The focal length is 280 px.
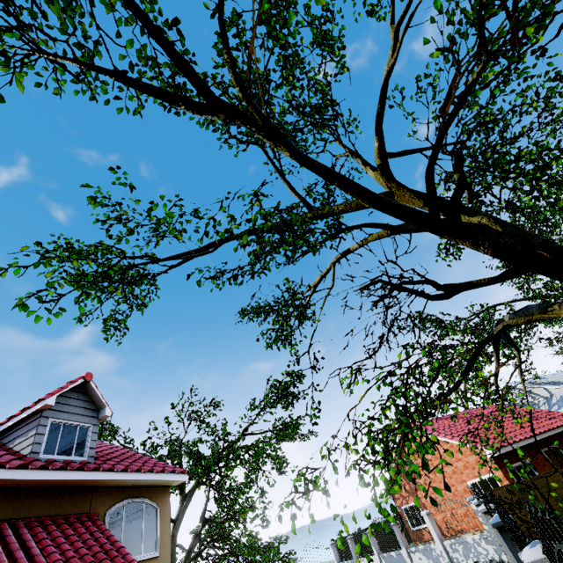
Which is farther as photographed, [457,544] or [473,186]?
[457,544]

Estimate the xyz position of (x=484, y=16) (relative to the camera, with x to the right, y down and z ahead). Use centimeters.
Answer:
(290, -379, 402)

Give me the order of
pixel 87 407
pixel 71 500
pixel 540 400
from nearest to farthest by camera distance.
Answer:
pixel 71 500
pixel 87 407
pixel 540 400

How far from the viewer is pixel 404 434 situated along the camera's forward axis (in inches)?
194

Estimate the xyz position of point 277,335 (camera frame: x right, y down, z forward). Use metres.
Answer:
(-0.12, 1.63, 8.48)

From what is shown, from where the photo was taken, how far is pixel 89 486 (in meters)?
8.67

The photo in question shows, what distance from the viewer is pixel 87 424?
964 cm

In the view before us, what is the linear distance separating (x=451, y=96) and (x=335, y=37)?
3.92m

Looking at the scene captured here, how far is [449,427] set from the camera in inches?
764

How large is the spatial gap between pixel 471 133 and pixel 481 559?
18.7m

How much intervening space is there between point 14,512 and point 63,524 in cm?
121

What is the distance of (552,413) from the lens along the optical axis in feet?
67.2

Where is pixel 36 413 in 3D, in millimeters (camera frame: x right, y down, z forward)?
(-7602, 4081, 8734)

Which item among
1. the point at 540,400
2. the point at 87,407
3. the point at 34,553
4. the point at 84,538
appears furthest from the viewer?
the point at 540,400

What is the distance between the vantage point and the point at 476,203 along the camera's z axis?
7305mm

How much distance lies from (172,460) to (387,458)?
2275 cm

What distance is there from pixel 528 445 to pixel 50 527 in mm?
23181

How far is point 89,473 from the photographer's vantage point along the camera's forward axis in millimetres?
8359

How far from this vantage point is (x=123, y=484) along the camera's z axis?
373 inches

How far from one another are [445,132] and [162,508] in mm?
14109

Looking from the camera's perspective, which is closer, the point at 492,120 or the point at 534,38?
the point at 534,38

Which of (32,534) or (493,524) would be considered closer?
(493,524)

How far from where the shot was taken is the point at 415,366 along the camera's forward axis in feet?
18.6
